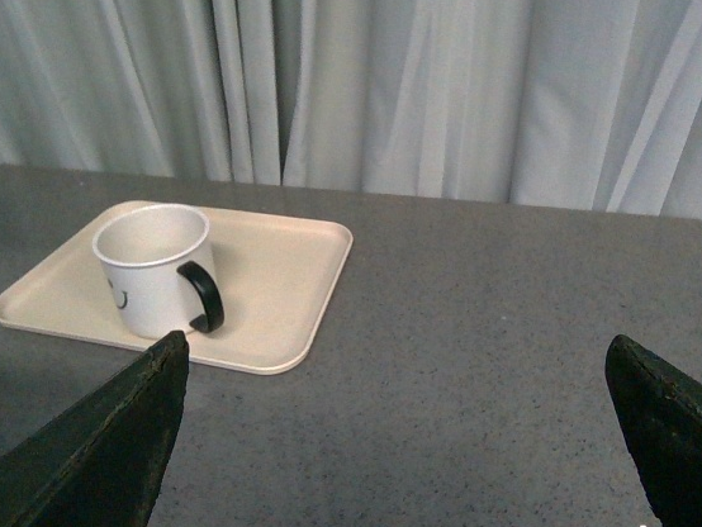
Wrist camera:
The mug at [155, 248] is located 43.3 centimetres from the end effector's fingertips.
